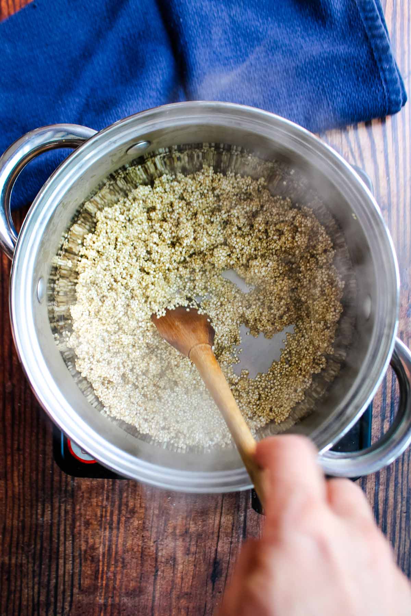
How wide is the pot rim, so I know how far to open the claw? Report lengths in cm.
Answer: About 23.5cm
